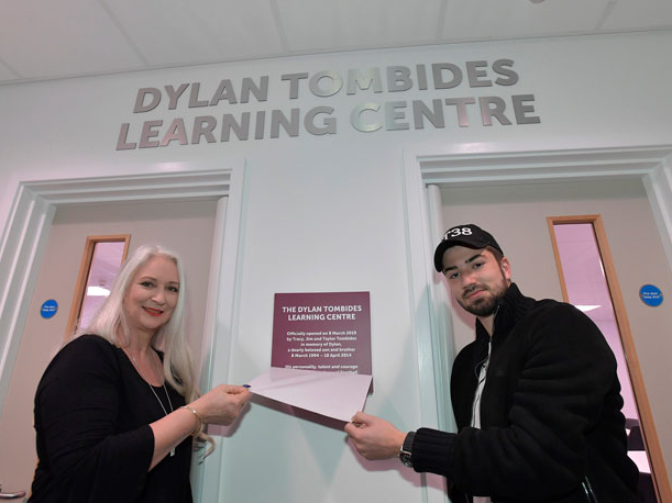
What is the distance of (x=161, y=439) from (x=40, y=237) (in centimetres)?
154

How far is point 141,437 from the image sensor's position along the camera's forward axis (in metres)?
1.00

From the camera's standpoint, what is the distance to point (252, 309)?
164cm

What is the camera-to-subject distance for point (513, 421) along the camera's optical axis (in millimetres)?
974

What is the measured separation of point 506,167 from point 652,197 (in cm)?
70

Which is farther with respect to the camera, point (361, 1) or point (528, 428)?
point (361, 1)

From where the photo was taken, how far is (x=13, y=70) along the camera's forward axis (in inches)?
84.3

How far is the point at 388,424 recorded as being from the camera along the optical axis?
1.18 meters

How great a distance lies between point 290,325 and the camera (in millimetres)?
1592

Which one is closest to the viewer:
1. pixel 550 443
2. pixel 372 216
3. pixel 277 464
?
pixel 550 443

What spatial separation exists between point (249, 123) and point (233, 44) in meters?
0.44

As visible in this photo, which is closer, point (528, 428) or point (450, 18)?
point (528, 428)

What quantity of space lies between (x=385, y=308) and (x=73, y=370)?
107 centimetres

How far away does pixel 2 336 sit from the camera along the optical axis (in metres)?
1.82

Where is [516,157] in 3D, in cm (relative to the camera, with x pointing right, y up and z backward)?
(83, 44, -177)

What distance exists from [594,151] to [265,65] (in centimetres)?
170

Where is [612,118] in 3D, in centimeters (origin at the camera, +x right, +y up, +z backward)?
(131, 63, -181)

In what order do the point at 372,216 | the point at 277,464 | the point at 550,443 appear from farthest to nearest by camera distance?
the point at 372,216, the point at 277,464, the point at 550,443

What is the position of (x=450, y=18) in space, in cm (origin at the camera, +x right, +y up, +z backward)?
(56, 115, -188)

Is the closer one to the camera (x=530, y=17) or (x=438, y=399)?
(x=438, y=399)

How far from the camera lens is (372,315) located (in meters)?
1.58

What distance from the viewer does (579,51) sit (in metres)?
1.96

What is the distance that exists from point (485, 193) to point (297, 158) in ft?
3.06
